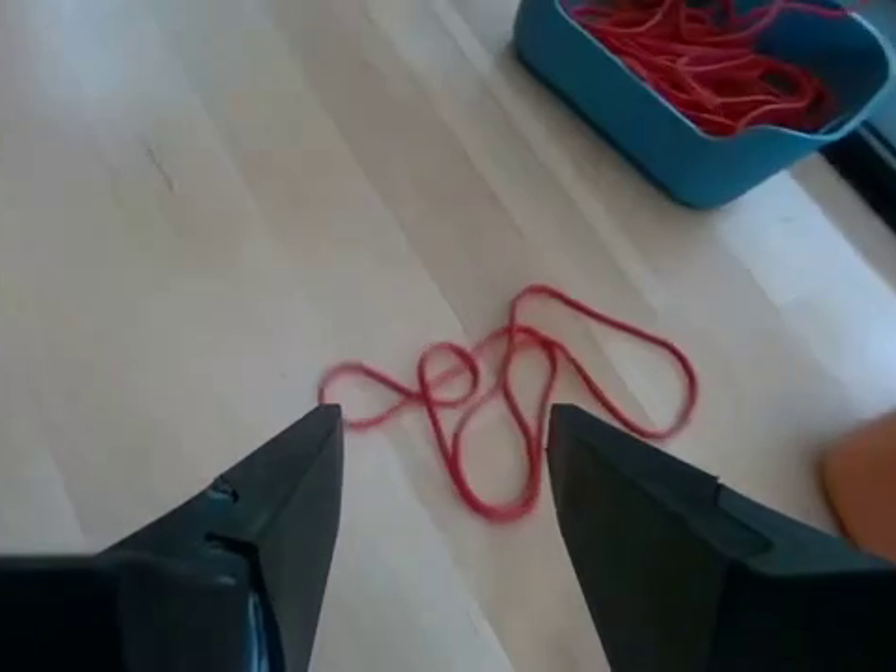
### Distance the end effector must still advance to draw even with the blue basket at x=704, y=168?
17.0 cm.

### How far must the arm move sideways so the gripper is aligned with the blue basket?
Right by 12.2 cm.

### up or down in the picture so the gripper points at the blue basket
Up.

